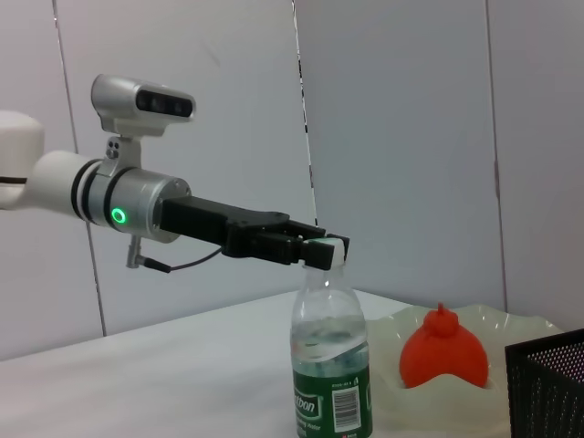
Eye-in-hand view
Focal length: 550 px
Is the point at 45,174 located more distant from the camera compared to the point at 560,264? No.
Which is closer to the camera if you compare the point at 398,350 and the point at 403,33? The point at 398,350.
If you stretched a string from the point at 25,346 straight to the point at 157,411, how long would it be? 35.2 cm.
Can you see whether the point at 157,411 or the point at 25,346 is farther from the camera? The point at 25,346.
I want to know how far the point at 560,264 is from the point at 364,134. 36.7 cm.
